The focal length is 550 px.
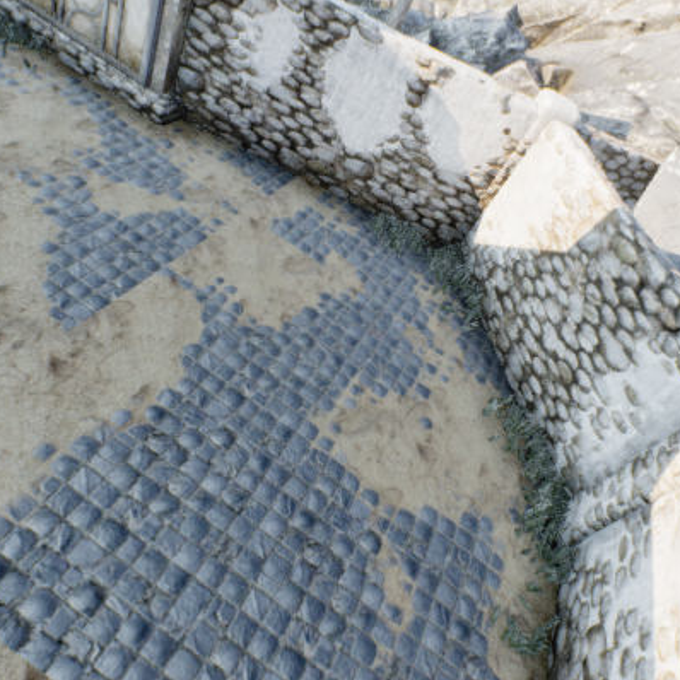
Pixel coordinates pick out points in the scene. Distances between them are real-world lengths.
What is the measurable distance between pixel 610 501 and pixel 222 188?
7300 mm

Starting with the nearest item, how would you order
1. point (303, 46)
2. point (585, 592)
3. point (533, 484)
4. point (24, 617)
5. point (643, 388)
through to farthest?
point (24, 617) < point (585, 592) < point (643, 388) < point (533, 484) < point (303, 46)

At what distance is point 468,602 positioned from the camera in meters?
6.08

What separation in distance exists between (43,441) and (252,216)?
490 cm

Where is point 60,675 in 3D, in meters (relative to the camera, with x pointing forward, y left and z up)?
(4.31, 2.15, -2.58)

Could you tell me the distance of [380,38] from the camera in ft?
27.7

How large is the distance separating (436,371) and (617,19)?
1313 cm

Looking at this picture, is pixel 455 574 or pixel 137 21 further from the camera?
pixel 137 21

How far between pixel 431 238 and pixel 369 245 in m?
1.53

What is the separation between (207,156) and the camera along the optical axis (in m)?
9.52

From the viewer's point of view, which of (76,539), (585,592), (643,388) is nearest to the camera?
(76,539)

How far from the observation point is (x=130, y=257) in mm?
7319

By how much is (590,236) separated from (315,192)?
4.90 m

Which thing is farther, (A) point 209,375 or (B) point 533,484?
(B) point 533,484

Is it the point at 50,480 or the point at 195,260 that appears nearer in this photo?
the point at 50,480

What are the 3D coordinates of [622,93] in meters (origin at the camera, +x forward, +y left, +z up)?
(12.12, -6.40, 5.60)

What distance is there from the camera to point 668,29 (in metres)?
14.4

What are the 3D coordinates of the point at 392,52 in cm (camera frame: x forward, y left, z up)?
(854, -83, 458)

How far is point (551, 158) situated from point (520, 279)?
197 cm

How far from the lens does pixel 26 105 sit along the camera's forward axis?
8447 mm

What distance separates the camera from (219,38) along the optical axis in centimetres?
883

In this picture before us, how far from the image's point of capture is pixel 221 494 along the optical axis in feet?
18.8

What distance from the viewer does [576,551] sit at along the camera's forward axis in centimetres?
679
